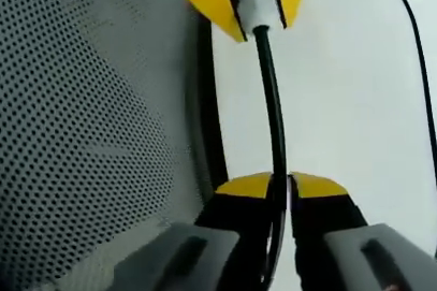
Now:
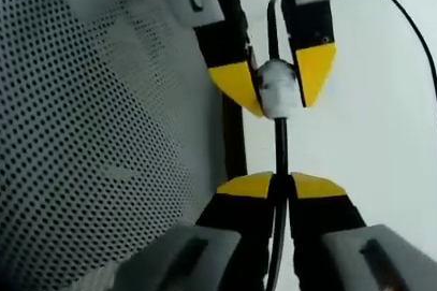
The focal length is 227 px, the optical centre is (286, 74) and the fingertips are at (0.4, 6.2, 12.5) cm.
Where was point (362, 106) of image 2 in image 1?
[341, 65]
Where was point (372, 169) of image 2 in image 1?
[352, 134]
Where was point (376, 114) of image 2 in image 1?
[356, 74]
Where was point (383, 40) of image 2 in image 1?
out of view
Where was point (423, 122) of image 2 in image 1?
[406, 87]
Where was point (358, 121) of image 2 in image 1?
[337, 81]
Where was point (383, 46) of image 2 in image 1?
[363, 4]
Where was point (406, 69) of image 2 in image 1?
[388, 28]
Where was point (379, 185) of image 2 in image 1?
[361, 152]
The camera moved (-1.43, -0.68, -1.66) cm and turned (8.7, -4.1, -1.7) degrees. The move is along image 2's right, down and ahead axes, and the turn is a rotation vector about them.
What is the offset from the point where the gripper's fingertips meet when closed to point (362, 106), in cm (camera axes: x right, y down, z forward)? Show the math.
In image 1: (341, 65)
Lens distortion: small
Corrected for the turn = (341, 65) rotated by (-8.7, 4.1, 1.7) degrees = (359, 102)
Shift in y = 102 - 106 = -4 px, too small to triangulate
Depth ≈ 25.1 cm
Right of the camera ≈ 8.8 cm
Down from the camera ≈ 3.8 cm
Offset = (right, down, depth) - fingertips = (8.8, 3.8, 25.1) - (0.4, 6.2, 12.5) = (8.4, -2.4, 12.6) cm
Is that point where the fingertips would close? no
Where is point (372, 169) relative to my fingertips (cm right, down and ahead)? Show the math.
In image 1: (352, 134)
Lens distortion: too large to triangulate
Depth ≈ 21.5 cm
Right of the camera ≈ 9.2 cm
Down from the camera ≈ 10.1 cm
Offset = (right, down, depth) - fingertips = (9.2, 10.1, 21.5) - (0.4, 6.2, 12.5) = (8.8, 3.9, 9.0) cm
Is that point where the fingertips would close? no
